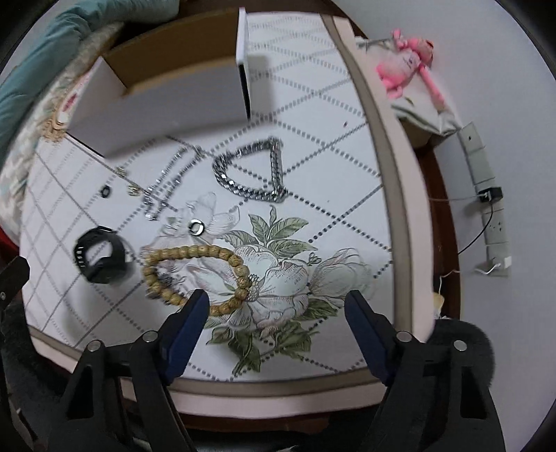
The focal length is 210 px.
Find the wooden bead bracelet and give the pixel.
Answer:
[193,253]

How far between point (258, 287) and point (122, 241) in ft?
0.44

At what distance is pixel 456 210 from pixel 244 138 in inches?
27.65

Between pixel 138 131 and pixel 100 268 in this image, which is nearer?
pixel 100 268

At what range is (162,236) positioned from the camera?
165mm

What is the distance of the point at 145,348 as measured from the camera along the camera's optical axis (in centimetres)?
6.3

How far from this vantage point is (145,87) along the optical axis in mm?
184

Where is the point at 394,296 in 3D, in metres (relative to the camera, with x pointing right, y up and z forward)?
(0.104, -0.053, 0.163)

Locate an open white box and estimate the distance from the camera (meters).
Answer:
[166, 94], 0.124 meters

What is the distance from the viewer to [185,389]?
15.0 centimetres

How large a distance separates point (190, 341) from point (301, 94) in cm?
22.6

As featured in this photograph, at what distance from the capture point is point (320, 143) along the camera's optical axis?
0.580ft

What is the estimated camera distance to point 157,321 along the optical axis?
0.16 metres

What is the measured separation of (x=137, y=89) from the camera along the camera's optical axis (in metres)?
0.18

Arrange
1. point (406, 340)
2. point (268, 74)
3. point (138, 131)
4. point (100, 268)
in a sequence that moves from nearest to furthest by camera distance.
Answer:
point (406, 340) < point (100, 268) < point (138, 131) < point (268, 74)

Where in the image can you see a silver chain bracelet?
(253, 170)

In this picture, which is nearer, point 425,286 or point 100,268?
point 100,268

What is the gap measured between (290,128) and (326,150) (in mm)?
39

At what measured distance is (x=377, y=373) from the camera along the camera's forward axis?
0.216 ft

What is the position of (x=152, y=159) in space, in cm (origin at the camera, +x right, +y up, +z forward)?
(-12.0, 7.4, 17.4)
